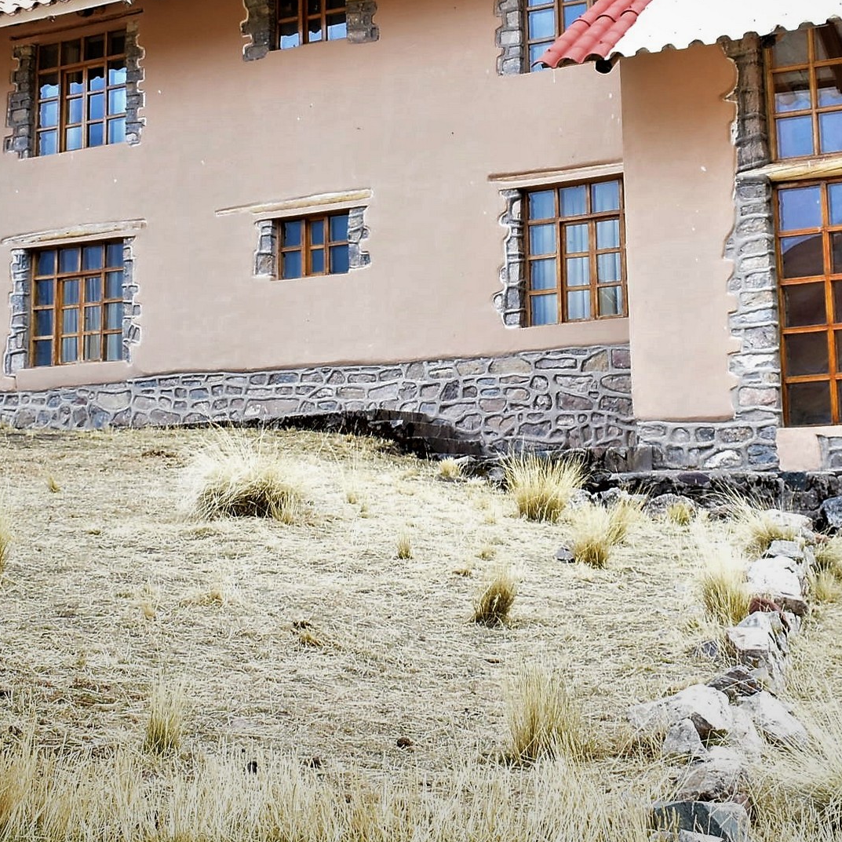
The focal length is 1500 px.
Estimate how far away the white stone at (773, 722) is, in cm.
584.8
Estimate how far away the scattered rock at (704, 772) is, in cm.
478.1
